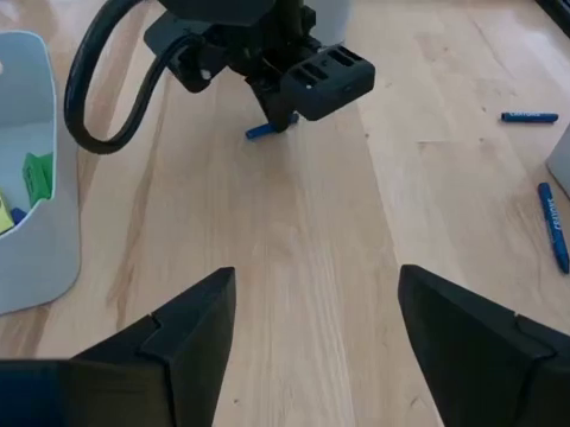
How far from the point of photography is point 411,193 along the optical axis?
1.046ft

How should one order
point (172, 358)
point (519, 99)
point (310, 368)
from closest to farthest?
point (172, 358)
point (310, 368)
point (519, 99)

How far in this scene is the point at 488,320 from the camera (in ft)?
0.233

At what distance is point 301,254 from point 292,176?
7.6 cm

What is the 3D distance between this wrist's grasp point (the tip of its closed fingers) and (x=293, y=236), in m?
0.176

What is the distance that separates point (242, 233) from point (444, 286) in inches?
8.14

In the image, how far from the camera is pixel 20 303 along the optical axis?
228 millimetres

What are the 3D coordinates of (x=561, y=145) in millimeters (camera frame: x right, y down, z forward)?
(242, -60, 335)

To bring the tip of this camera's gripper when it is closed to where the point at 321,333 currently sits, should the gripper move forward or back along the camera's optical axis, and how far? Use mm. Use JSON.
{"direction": "forward", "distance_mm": 134}

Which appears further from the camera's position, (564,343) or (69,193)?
(69,193)

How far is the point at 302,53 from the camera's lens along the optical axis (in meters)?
0.275

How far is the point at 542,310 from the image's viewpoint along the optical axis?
265 mm

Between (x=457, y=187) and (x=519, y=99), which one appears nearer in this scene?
(x=457, y=187)

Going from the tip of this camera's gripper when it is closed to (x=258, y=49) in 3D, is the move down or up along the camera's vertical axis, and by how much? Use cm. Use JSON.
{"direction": "up", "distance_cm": 13.1}

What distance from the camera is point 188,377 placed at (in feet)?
0.219

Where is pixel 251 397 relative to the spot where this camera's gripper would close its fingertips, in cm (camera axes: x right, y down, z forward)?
(-2.8, 8.7, 10.9)

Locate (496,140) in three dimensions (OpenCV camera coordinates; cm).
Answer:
(20.1, -6.9, 36.5)

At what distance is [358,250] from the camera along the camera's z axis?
0.927ft

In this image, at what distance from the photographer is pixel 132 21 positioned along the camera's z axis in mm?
448

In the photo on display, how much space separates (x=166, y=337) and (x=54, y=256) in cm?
19.7

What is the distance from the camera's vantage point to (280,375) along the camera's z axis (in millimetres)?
227

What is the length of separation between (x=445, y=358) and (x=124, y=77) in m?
0.400

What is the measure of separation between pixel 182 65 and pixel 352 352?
21.0cm

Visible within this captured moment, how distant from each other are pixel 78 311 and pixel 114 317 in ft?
0.077

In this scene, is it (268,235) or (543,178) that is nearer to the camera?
(268,235)

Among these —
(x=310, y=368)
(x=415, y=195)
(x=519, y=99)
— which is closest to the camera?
(x=310, y=368)

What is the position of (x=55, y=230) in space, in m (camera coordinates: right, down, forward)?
(-0.133, 0.010, 0.219)
